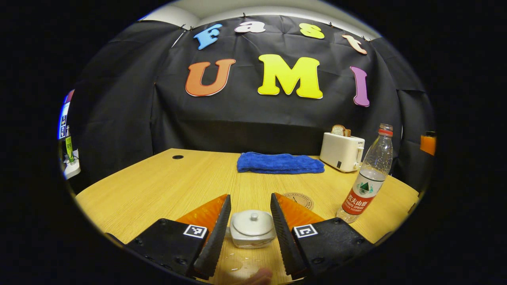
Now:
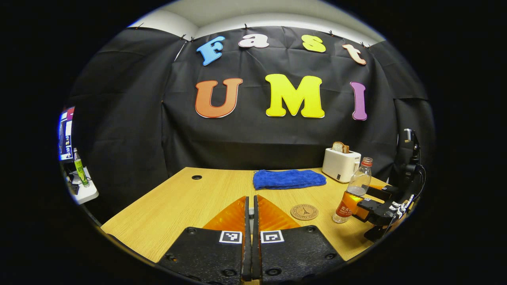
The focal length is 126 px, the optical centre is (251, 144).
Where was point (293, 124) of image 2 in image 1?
[287, 104]
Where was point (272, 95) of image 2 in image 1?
[265, 73]
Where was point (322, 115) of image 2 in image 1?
[320, 96]
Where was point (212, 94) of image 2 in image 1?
[203, 74]
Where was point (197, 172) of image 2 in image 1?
[179, 153]
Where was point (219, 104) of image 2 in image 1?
[209, 82]
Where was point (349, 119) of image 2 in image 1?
[350, 104]
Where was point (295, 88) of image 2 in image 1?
[290, 67]
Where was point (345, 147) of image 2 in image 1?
[346, 131]
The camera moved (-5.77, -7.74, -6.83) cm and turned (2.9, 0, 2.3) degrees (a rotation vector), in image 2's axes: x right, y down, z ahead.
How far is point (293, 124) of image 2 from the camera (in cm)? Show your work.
In image 1: (287, 104)
Lens distortion: too large to triangulate
Depth: about 64.1 cm
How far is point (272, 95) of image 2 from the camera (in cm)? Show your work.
In image 1: (265, 73)
Lens distortion: too large to triangulate
Depth: about 64.6 cm
